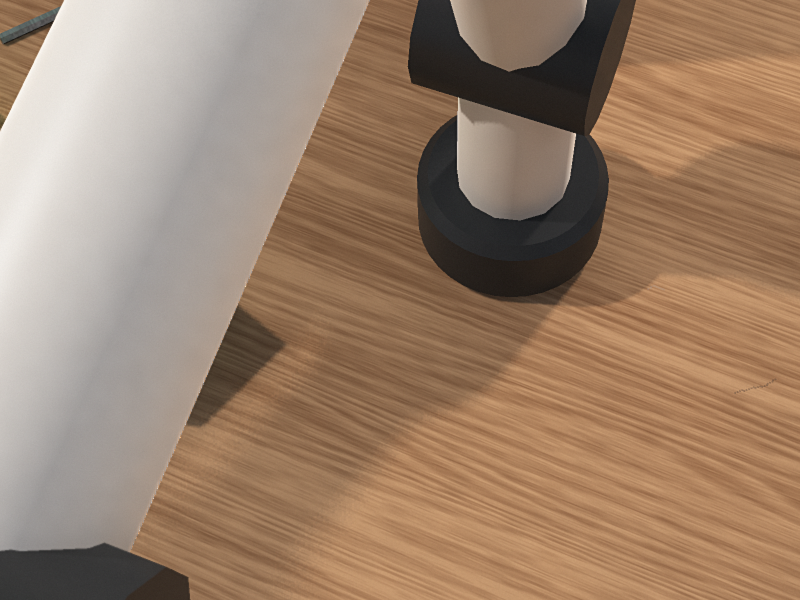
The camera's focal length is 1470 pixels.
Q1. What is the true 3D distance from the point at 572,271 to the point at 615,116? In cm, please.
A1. 8.1

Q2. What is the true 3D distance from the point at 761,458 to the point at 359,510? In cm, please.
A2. 14.5

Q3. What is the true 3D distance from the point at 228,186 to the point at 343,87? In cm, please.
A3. 40.8

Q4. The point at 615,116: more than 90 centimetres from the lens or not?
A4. No.

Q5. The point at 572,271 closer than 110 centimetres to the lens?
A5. Yes.

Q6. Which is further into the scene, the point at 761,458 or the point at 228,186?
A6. point at 761,458

